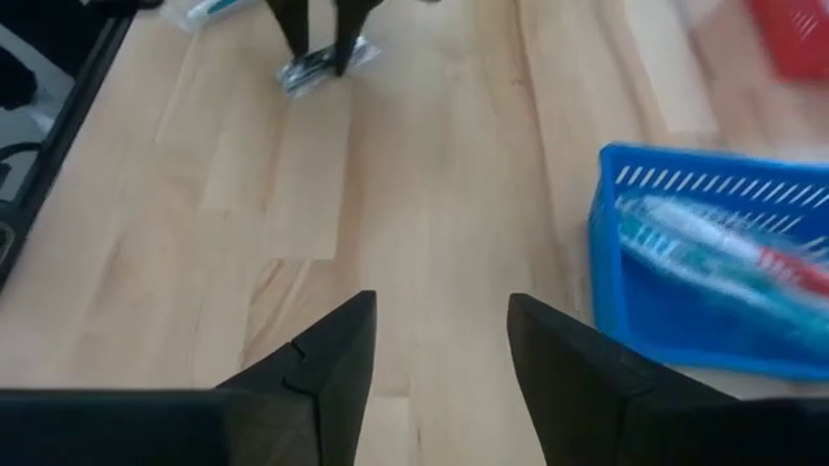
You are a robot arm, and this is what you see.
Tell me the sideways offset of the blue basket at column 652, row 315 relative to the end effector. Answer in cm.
Right: 12.7 centimetres
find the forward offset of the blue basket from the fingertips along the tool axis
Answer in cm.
11.2 centimetres
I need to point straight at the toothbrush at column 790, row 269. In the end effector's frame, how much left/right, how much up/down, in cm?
Right: 16.3 centimetres; down: 2.6 centimetres
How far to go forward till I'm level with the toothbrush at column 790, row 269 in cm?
7.8 centimetres
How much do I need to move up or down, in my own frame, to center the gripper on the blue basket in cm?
Down: 7.1 centimetres
